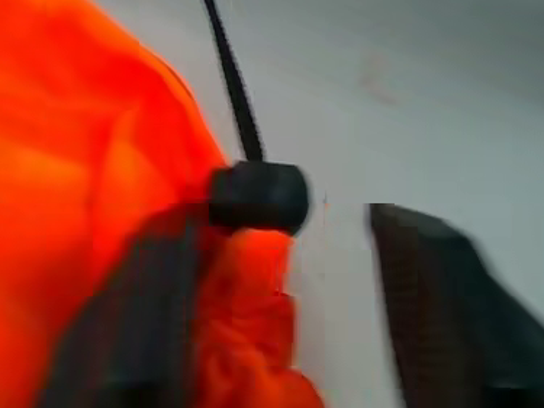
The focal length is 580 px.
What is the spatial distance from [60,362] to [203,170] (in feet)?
0.193

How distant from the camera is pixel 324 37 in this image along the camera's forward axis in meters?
0.182

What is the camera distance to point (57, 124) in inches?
4.72

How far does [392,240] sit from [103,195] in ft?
0.181

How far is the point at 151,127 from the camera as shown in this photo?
12.0 centimetres

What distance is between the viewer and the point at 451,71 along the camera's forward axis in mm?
188

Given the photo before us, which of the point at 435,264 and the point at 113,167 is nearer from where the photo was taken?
the point at 435,264

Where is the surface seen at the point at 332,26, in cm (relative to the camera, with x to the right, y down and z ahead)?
(2.0, -5.8, 18.7)

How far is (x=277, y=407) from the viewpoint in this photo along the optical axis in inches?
3.49

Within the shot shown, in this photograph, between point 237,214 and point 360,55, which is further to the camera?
point 360,55

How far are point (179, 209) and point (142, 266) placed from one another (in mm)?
22

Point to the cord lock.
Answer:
[258,198]

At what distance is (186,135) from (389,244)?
5.0 centimetres

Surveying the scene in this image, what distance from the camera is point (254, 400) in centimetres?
8.9

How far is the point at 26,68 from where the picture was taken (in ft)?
0.408

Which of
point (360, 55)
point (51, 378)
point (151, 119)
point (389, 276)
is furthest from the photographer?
point (360, 55)

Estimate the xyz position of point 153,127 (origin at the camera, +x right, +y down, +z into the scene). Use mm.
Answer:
(-25, -16, 120)

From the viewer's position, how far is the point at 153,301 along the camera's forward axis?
0.070m
